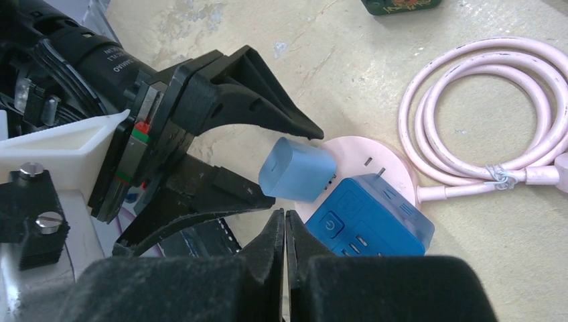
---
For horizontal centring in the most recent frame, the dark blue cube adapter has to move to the left.
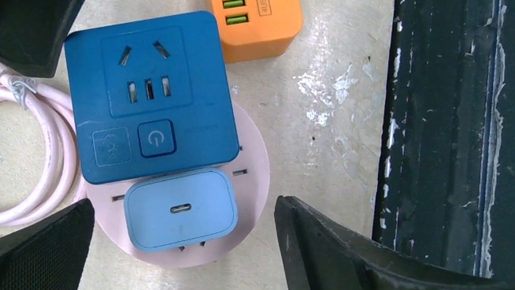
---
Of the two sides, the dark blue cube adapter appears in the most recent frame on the left.
